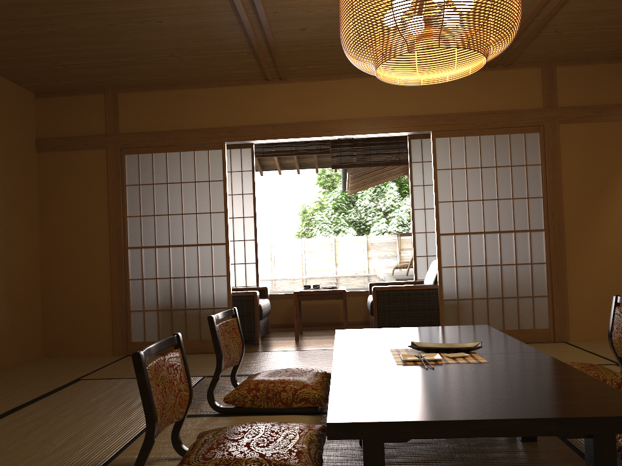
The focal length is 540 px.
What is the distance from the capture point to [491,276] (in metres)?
8.03

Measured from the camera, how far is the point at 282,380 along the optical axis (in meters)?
3.03

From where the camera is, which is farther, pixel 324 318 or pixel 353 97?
pixel 324 318

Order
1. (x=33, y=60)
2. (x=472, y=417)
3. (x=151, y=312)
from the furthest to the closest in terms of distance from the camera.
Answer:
1. (x=151, y=312)
2. (x=33, y=60)
3. (x=472, y=417)

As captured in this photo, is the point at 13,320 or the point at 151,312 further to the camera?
the point at 151,312

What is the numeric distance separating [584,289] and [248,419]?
3.38m

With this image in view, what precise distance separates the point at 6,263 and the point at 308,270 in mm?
8536

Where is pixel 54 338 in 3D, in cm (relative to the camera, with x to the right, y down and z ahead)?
(-240, 89, 505)

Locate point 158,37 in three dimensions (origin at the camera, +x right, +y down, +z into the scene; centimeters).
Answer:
(-112, -151, 395)

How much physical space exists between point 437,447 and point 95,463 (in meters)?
1.48

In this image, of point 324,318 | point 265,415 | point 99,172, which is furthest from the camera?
point 324,318

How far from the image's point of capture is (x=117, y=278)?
5009mm

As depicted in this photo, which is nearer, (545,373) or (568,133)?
(545,373)

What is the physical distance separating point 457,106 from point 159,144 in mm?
2756

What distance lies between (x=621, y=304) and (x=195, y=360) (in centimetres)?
376

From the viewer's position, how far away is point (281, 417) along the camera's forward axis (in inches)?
113

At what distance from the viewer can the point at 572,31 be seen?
415cm

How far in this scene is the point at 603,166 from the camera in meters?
4.77

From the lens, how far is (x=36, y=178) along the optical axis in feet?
16.6

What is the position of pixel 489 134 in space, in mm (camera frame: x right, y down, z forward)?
(1617, -989, 4867)

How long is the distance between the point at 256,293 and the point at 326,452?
9.97 feet

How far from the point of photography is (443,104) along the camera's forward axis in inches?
192

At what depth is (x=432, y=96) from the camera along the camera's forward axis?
4873 mm
